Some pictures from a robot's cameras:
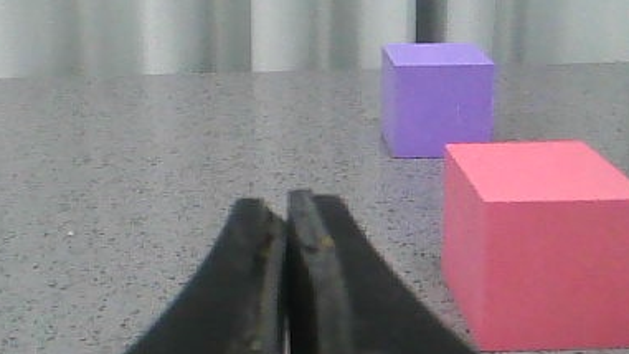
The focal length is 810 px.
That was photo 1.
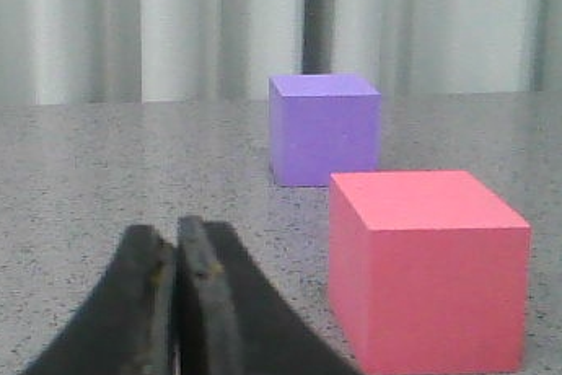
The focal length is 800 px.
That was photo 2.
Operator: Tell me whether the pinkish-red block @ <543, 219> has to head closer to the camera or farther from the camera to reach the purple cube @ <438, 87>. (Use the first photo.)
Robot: farther
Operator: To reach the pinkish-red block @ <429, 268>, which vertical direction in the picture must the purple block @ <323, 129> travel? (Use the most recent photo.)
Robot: down
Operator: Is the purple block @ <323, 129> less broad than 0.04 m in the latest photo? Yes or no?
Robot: no
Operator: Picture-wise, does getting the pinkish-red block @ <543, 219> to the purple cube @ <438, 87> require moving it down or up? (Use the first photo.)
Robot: up
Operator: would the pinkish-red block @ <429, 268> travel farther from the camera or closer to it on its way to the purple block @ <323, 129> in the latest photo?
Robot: farther
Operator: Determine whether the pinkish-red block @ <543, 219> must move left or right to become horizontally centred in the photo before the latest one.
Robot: left
